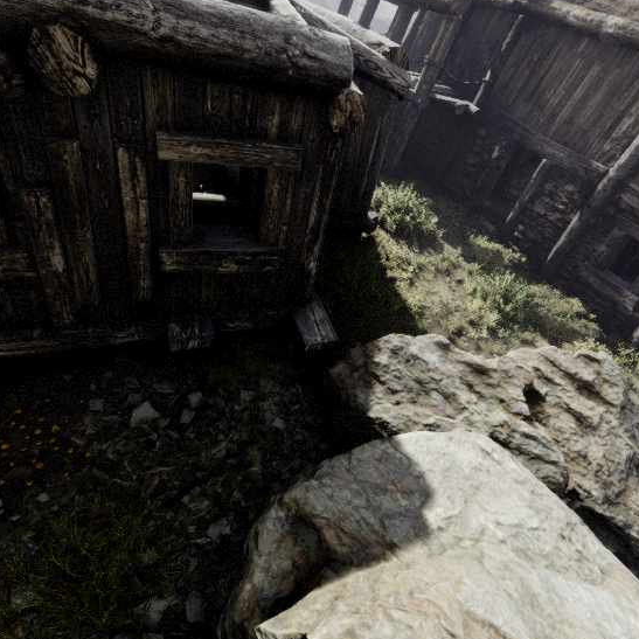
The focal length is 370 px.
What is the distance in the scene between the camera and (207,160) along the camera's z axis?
3.32 metres

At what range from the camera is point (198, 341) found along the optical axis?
168 inches

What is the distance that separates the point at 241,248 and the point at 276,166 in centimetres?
98

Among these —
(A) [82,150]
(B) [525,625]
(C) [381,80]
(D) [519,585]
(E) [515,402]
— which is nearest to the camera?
(B) [525,625]

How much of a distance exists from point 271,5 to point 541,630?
6192 millimetres

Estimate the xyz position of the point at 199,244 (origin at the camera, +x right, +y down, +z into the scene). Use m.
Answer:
(-1.26, -0.80, 3.96)

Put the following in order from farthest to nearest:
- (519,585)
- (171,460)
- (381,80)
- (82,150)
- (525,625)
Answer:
(381,80), (171,460), (82,150), (519,585), (525,625)

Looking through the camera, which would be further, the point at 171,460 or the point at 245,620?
the point at 171,460

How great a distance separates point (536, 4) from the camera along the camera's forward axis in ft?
28.7

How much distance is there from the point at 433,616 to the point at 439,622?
3 cm

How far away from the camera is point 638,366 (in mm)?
7226

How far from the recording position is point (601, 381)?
437cm

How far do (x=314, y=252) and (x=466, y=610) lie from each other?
11.7ft

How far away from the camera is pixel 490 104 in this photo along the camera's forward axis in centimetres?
1021

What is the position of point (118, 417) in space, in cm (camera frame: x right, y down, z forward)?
(-207, 100, 400)

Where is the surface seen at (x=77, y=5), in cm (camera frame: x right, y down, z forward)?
(-156, -204, 238)

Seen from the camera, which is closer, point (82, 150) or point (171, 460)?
point (82, 150)

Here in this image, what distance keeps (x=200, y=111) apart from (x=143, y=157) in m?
0.63

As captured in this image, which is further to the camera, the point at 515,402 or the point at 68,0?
the point at 515,402

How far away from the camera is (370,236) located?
7.96 metres

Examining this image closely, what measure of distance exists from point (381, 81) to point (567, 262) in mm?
6166

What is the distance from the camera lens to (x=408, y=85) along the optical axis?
5.98 meters

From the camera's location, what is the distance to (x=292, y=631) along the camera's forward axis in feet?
6.45
